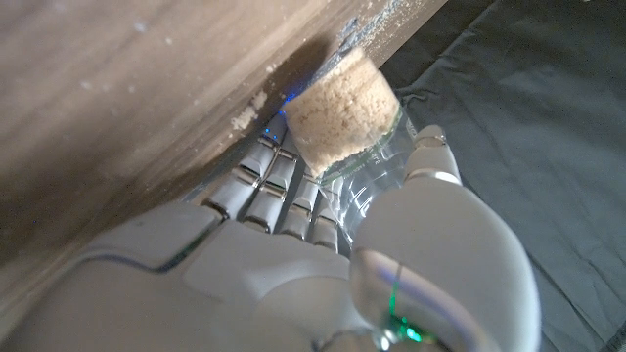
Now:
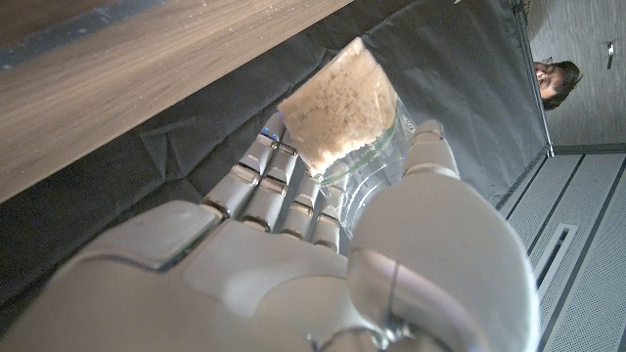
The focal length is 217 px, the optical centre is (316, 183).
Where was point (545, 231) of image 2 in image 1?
out of view
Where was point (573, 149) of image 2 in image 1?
out of view
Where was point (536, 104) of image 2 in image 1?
out of view
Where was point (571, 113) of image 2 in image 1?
out of view
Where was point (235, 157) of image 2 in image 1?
hidden
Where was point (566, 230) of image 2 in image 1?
out of view
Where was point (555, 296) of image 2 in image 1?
out of view
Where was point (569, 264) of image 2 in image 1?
out of view
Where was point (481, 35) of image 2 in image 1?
out of view
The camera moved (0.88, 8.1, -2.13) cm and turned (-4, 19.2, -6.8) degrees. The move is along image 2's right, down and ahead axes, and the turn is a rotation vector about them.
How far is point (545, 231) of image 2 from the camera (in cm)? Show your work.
Match in image 1: out of view, so can't triangulate
Depth: about 142.8 cm
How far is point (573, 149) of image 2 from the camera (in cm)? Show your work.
Match in image 1: out of view, so can't triangulate
Depth: about 175.5 cm
